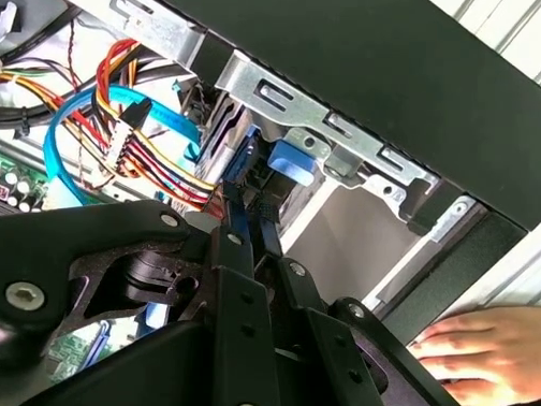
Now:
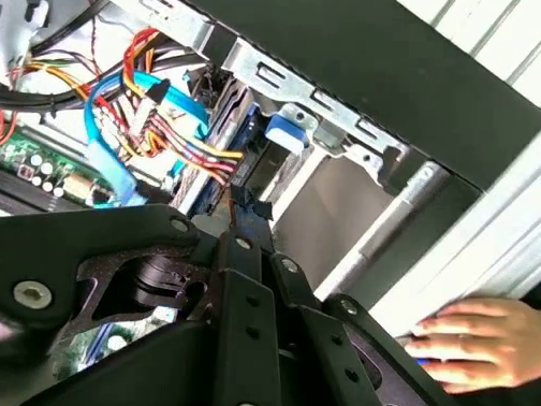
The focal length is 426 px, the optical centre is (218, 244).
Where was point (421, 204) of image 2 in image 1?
[452, 244]
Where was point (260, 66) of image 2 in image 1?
[262, 84]
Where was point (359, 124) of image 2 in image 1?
[381, 152]
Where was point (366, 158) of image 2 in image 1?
[387, 190]
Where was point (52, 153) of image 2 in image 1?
[29, 170]
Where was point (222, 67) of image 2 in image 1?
[216, 85]
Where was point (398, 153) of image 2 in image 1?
[427, 186]
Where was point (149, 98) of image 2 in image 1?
[124, 121]
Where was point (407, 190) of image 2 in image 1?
[436, 228]
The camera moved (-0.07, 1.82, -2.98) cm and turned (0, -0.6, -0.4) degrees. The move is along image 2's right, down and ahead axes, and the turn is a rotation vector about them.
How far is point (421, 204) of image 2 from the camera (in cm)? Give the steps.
In image 1: (452, 244)
Lens distortion: small
Corrected for the turn = (452, 244) rotated by (0, 0.6, 0.4) degrees = (458, 246)
Disparity in y = 246 − 204 = 42 px
Pixels from centre = 246 − 244 = 2 px
Depth = (focal length × move down − pixels from centre × move ahead) ÷ disparity = (426 × 1.82 − 2 × (-2.98)) ÷ 42 = (775.32 − (-5.96)) ÷ 42 = 781.28 ÷ 42 = 18.6 cm
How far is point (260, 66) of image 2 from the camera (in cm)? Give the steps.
In image 1: (262, 84)
Lens distortion: small
Corrected for the turn = (262, 84) rotated by (0, 0.6, 0.4) degrees = (268, 84)
Disparity in y = 84 − 66 = 18 px
Pixels from centre = 84 − 244 = -160 px
Depth = (focal length × move down − pixels from centre × move ahead) ÷ disparity = (426 × 1.82 − (-160) × (-2.98)) ÷ 18 = (775.32 − 476.8) ÷ 18 = 298.52 ÷ 18 = 16.6 cm
